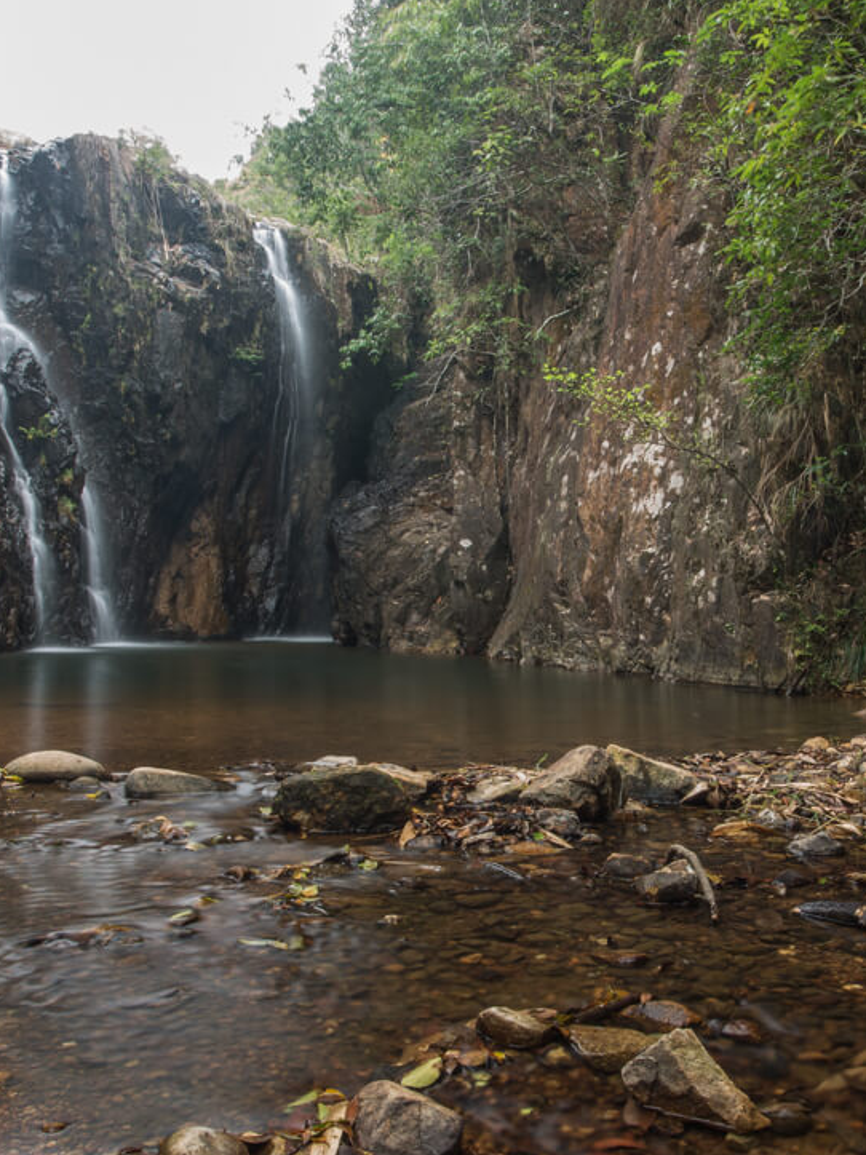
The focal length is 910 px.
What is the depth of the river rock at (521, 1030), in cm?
222.3
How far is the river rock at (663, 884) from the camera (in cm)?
329.9
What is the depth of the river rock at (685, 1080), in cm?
195.0
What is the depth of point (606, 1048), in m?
2.188
